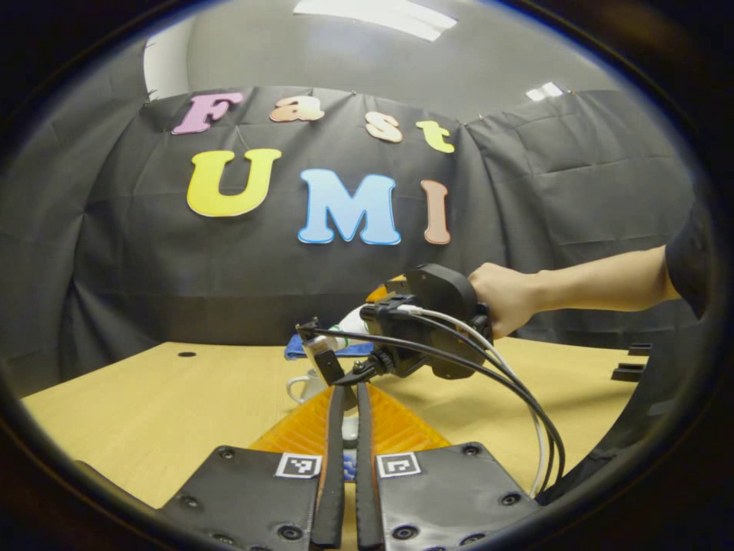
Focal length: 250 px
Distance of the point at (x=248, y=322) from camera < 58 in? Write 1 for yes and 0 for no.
1
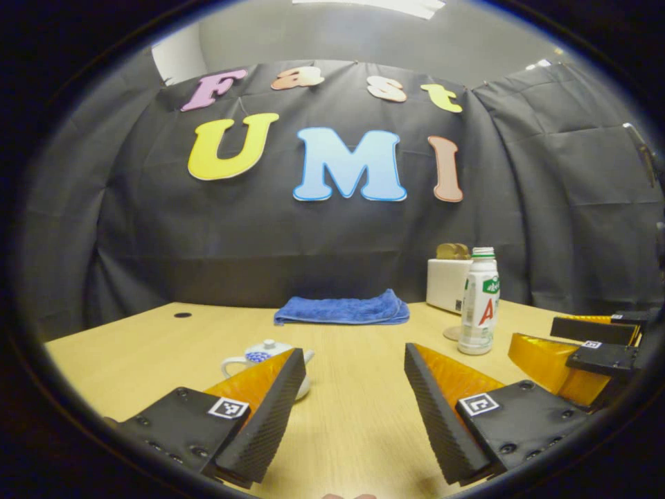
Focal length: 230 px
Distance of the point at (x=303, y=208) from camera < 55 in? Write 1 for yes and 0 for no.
1
